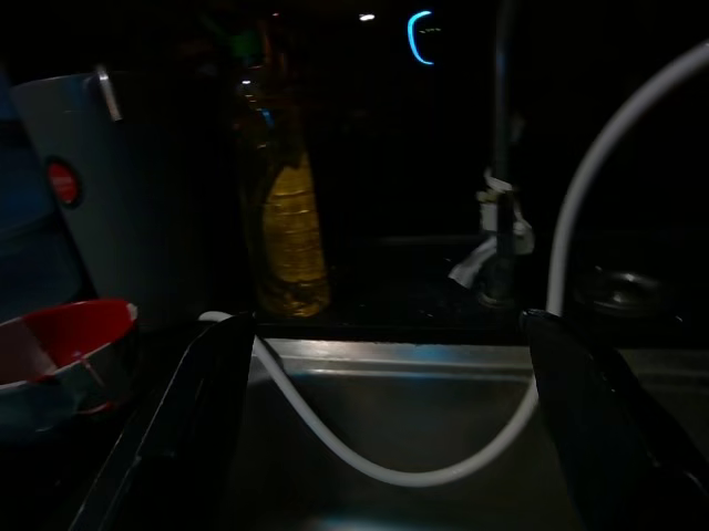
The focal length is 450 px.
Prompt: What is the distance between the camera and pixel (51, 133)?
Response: 15.0 in

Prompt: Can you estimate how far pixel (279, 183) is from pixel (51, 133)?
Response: 7.7 in

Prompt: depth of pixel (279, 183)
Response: 16.7 in

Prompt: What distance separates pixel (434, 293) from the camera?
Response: 17.7 in

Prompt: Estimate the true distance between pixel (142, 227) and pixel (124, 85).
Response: 4.8 in

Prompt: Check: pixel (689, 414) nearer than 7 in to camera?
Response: no

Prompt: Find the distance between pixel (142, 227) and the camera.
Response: 16.2 in

